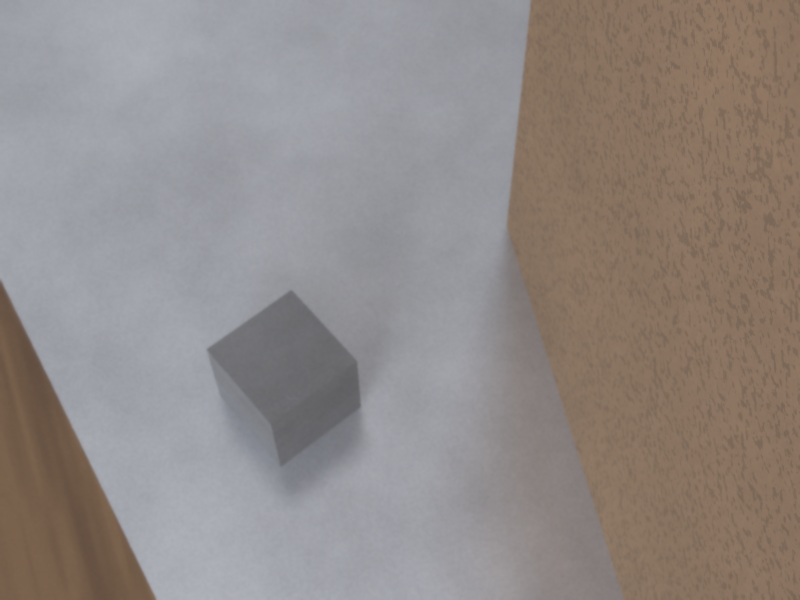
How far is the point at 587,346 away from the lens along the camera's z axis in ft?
0.932

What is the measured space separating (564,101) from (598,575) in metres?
0.109

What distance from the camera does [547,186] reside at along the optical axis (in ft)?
0.957

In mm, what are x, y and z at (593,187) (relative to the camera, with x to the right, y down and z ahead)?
(37, -22, 254)

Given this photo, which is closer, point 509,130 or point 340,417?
point 340,417

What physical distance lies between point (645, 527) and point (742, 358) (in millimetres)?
83

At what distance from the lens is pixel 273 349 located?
302 mm

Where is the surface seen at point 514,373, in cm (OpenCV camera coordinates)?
(2.8, 1.8, 32.6)

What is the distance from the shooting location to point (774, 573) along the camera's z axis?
19.5 centimetres

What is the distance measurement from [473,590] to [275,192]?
120 millimetres

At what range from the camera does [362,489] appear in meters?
0.311

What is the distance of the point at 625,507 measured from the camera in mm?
279

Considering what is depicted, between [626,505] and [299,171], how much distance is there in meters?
0.134

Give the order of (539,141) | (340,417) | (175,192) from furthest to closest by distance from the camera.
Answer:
(175,192)
(340,417)
(539,141)

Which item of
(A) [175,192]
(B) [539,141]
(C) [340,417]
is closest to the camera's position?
(B) [539,141]

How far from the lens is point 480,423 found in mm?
319

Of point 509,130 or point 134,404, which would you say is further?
point 509,130

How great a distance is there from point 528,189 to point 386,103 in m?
0.072

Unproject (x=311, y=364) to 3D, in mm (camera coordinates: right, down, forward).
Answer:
(-20, 15, 300)

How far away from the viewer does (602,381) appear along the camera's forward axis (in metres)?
0.277

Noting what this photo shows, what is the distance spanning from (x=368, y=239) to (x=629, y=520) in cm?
10.8

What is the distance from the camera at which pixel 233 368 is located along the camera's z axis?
300 millimetres
